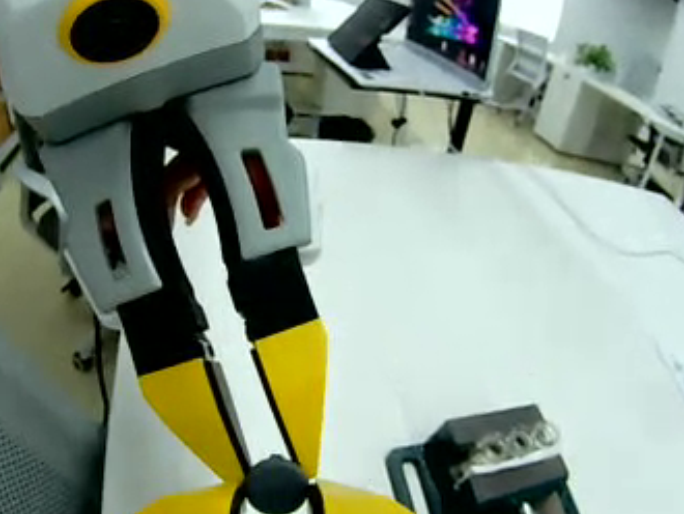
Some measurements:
Question: Which one is more distant from the lens: point x=200, y=260 or point x=593, y=5?
Answer: point x=593, y=5

Question: For this photo, is point x=440, y=79 or the stopper at x=278, y=486 closer to the camera?
Answer: the stopper at x=278, y=486

Question: What's the range from the camera to the vise at x=513, y=506 (cm)?
Answer: 22.4 centimetres

Question: Tell which is farther away: point x=173, y=372 or point x=380, y=490.
Answer: point x=380, y=490

Question: between point x=434, y=316 and point x=3, y=158 which is further from camera
Answer: point x=3, y=158

Question: How far is point x=434, y=316 from the vise at x=513, y=506 (cm)?
Answer: 20.1 centimetres

Question: How far off is point x=173, y=372 from the stopper at x=278, y=486 (cm)?
Answer: 4.5 centimetres

Question: distance from point x=593, y=5 to point x=3, y=158 (cm)?
Answer: 575.9 centimetres

